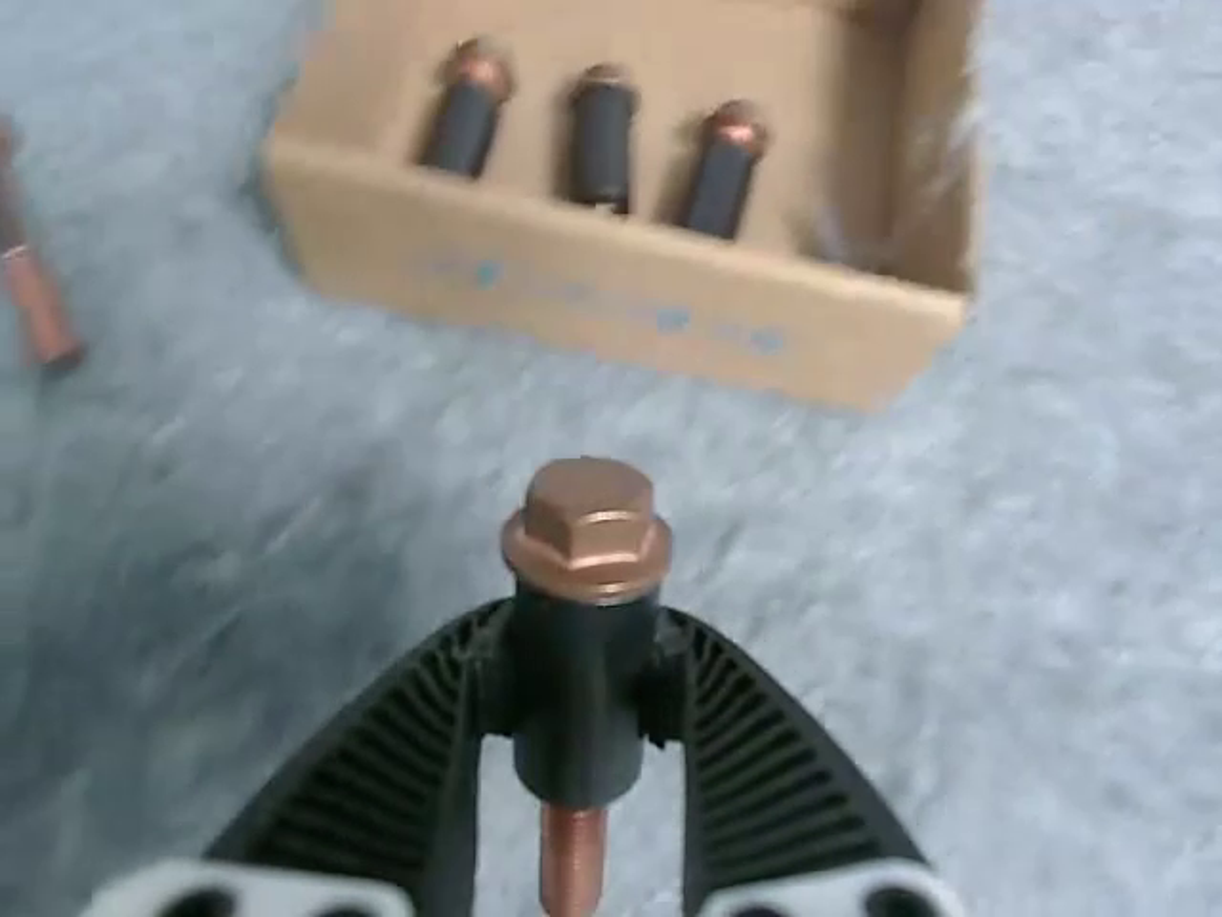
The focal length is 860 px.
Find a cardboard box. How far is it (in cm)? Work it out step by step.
Position in the image: (611, 306)
Edges: (268, 205), (978, 205)
Size in the image = 978 - 268 = 710 px
Real size ~ 16.1 cm
Distance from the camera = focal length * real size / size in the image = 860 * 16.1 / 710 = 19.5 cm
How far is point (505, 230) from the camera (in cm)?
18.4
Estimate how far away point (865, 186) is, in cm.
26.7
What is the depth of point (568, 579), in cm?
10.5
